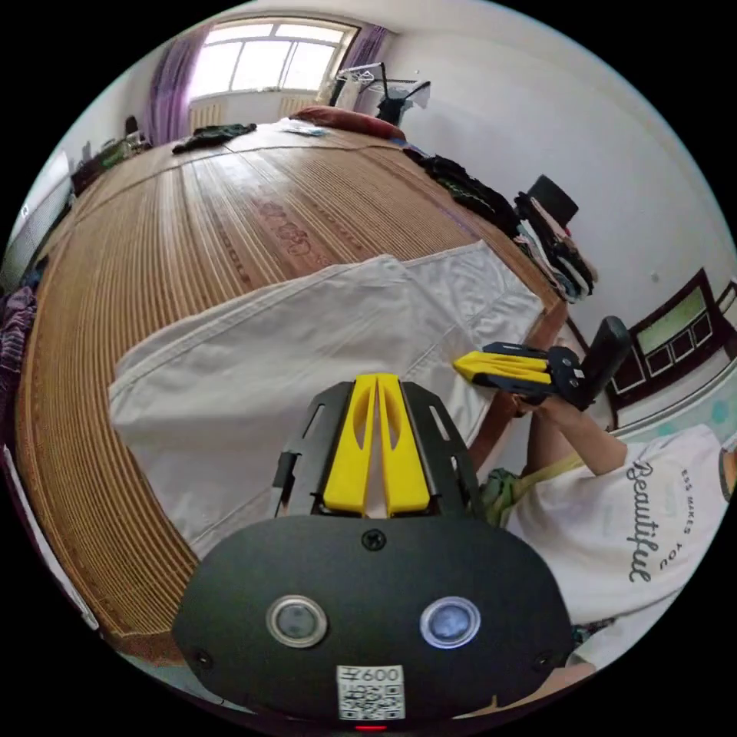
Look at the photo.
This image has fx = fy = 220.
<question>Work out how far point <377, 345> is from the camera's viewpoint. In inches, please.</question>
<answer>It's roughly 10.3 in from the lens.</answer>
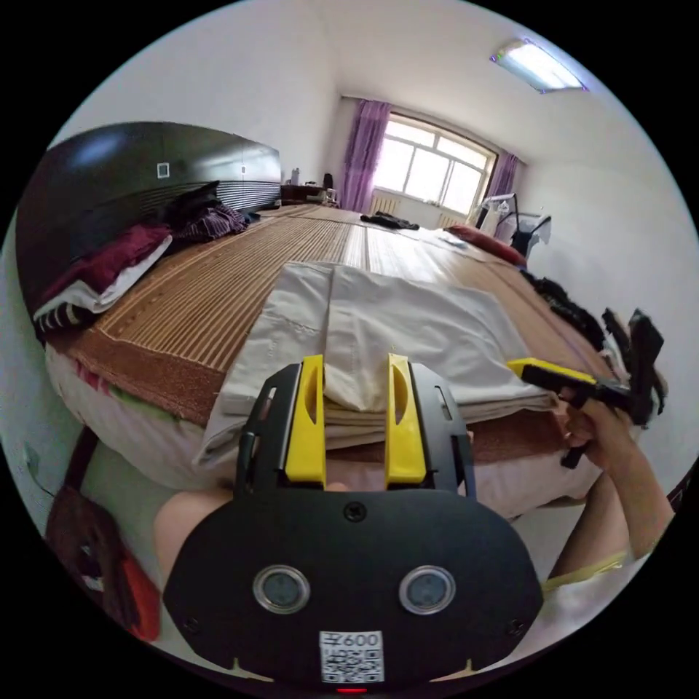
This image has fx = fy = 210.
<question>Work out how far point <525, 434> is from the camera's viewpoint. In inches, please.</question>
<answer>It's roughly 9.0 in from the lens.</answer>
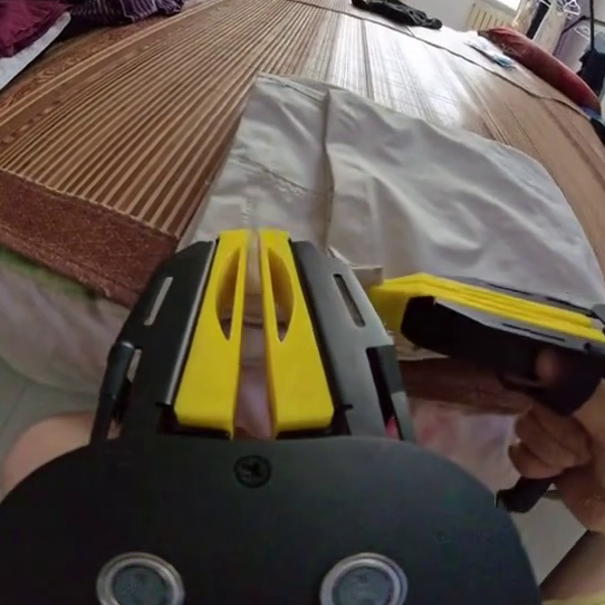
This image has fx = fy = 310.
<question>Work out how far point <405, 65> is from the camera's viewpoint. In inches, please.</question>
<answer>It's roughly 25.3 in from the lens.</answer>
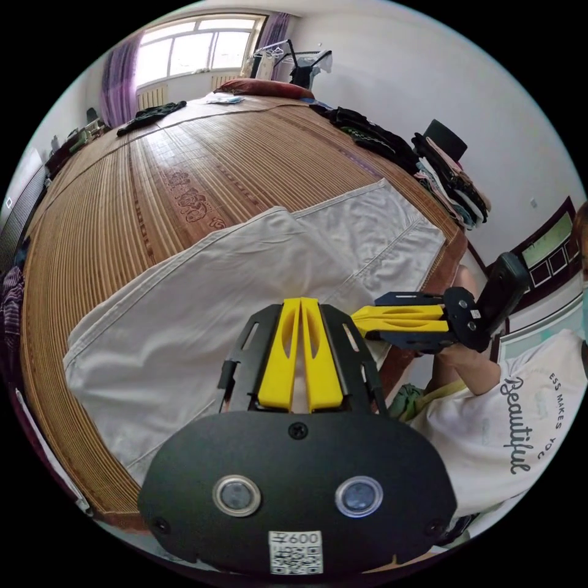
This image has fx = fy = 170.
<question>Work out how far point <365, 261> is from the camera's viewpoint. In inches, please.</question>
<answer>It's roughly 12.6 in from the lens.</answer>
